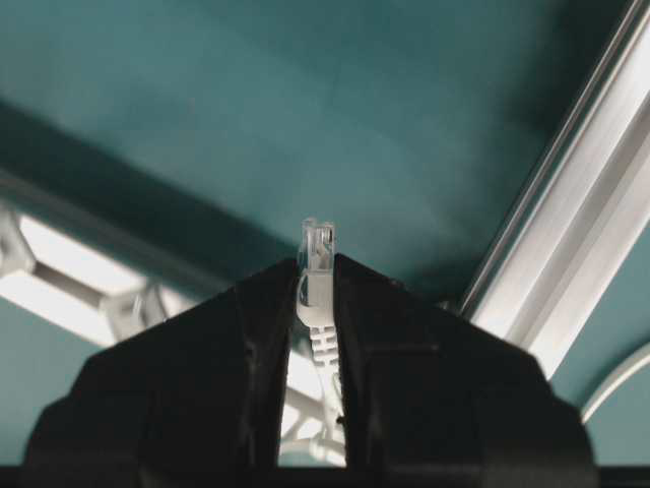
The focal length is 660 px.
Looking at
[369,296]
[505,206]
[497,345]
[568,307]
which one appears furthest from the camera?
[505,206]

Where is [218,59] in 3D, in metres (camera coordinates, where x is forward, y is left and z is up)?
(0.219, 0.034, 0.064)

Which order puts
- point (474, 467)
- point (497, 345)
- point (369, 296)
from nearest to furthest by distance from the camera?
point (474, 467), point (497, 345), point (369, 296)

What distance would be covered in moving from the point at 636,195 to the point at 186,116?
0.144 metres

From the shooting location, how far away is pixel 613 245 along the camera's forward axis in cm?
18.7

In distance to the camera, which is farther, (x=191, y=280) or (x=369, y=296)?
(x=191, y=280)

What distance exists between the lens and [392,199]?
0.729 feet

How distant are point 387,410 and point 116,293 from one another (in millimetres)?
154

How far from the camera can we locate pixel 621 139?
0.181m

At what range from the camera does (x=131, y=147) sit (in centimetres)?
23.2

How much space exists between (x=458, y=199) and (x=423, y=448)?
15.6 cm

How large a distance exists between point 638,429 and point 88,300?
0.193 metres

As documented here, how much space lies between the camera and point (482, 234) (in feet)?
0.723

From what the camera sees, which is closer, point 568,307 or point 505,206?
point 568,307

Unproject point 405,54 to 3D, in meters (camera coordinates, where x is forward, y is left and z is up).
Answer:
(0.210, -0.027, 0.063)

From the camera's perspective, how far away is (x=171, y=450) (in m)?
0.071

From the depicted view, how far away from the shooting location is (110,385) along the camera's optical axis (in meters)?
0.080

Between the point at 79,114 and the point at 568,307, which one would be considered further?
the point at 79,114

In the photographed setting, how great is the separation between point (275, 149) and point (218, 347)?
0.141 metres

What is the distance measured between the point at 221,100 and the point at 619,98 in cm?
12.3

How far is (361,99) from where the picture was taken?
0.215m

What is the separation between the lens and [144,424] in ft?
0.239

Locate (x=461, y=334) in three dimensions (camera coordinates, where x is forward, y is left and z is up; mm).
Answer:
(98, -21, -12)
